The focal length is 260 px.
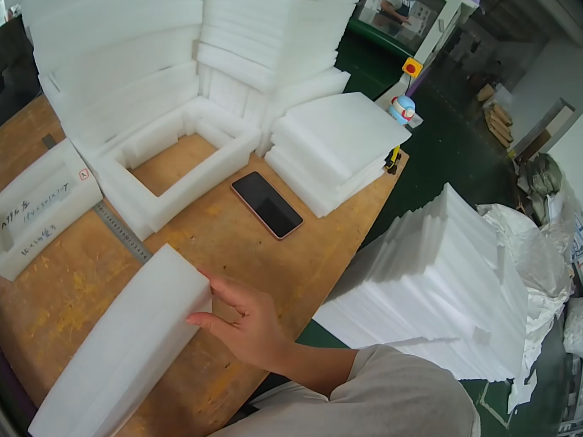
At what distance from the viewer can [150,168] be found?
20.37 inches

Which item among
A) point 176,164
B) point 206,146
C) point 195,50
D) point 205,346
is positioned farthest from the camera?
point 206,146

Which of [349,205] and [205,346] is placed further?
[349,205]

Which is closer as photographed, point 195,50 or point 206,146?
point 195,50

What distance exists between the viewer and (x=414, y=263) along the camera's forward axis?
0.584m

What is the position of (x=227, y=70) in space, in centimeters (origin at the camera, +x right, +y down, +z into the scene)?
(-12.2, -30.8, 45.5)

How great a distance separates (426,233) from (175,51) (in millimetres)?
729

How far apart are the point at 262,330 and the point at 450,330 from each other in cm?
63.6

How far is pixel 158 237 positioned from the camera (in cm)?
45.2

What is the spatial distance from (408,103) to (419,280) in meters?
0.512

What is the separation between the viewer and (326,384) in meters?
0.305

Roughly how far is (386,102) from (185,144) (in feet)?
2.168

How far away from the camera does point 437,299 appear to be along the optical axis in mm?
554

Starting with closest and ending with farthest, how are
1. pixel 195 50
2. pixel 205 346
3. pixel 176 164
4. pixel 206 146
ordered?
pixel 205 346, pixel 195 50, pixel 176 164, pixel 206 146

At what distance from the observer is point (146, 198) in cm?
38.0

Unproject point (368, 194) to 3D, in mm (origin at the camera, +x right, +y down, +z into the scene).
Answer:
(207, -66, 672)

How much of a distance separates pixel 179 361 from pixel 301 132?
48.7 cm

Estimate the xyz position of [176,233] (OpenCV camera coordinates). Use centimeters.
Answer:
(-22.2, 2.7, 46.5)

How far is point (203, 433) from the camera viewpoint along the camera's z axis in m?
0.293

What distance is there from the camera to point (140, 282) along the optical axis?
8.91 inches

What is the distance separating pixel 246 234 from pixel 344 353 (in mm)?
294

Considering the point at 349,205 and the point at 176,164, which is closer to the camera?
the point at 176,164

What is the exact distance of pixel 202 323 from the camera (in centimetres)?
25.4
